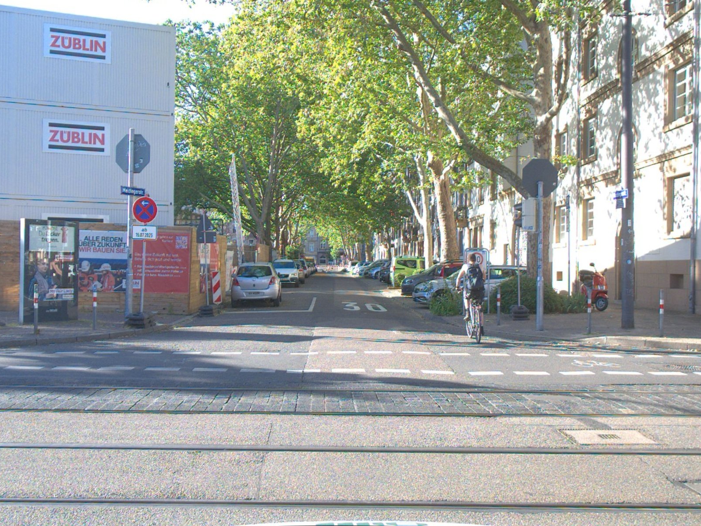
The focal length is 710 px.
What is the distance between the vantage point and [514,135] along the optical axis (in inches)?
1681

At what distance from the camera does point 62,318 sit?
55.9 ft

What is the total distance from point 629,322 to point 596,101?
13912mm

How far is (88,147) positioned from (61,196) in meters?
1.68

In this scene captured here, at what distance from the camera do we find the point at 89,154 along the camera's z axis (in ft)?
73.0

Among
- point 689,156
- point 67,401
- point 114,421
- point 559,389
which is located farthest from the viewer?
point 689,156

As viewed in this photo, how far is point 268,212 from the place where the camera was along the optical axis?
222 ft

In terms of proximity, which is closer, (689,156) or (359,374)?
(359,374)

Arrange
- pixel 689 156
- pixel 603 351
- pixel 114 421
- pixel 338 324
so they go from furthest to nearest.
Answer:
pixel 689 156 → pixel 338 324 → pixel 603 351 → pixel 114 421

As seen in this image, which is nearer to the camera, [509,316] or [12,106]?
[509,316]

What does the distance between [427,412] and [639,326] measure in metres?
10.8

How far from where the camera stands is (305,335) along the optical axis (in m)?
15.5

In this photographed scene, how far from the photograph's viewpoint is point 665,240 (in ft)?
73.3

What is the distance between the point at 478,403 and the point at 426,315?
13.6 metres

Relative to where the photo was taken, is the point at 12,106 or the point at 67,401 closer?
the point at 67,401

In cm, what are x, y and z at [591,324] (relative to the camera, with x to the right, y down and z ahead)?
(595, 146, 1764)

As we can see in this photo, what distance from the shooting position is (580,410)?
26.2ft

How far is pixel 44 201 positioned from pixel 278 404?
1647 centimetres

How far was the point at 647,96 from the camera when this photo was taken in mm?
23608

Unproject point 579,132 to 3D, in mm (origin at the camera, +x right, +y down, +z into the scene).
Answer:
(9590, -5212, 29812)

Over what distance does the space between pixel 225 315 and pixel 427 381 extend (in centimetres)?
1211

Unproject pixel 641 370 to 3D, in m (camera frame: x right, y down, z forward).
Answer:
(4.48, 1.57, 11.02)

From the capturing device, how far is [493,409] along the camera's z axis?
8089 mm
